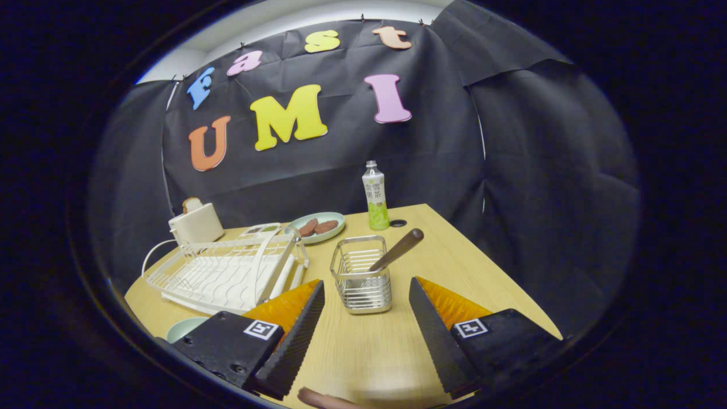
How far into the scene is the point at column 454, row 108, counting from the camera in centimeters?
68.1 cm

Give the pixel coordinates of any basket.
column 361, row 274

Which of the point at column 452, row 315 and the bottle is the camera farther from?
the bottle

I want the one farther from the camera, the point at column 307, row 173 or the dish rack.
the point at column 307, row 173

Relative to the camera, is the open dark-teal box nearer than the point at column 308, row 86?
This photo doesn't show any open dark-teal box.

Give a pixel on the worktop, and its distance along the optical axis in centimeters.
column 489, row 268, 26.1 cm

